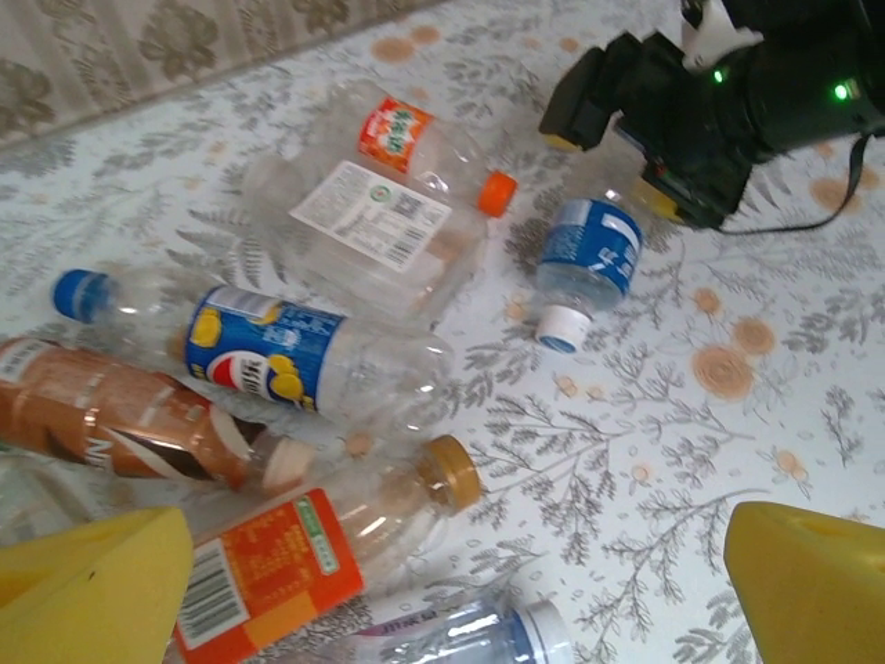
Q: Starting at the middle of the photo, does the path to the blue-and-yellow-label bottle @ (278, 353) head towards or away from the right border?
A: away from
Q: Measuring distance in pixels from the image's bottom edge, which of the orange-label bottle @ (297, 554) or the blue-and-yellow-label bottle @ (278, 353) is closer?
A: the orange-label bottle
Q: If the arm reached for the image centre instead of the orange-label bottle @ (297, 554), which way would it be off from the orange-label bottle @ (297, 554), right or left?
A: right
